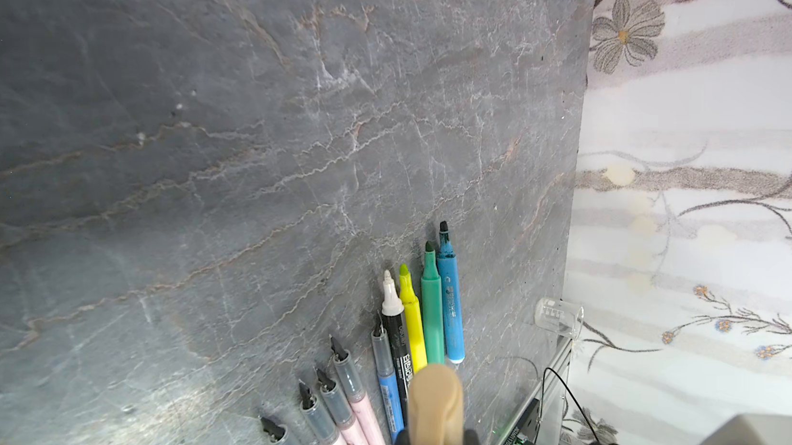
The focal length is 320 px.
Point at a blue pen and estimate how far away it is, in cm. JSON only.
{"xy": [445, 255], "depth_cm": 24.5}
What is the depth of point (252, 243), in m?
0.140
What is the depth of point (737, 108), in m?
0.461
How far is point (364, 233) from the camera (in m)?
0.190
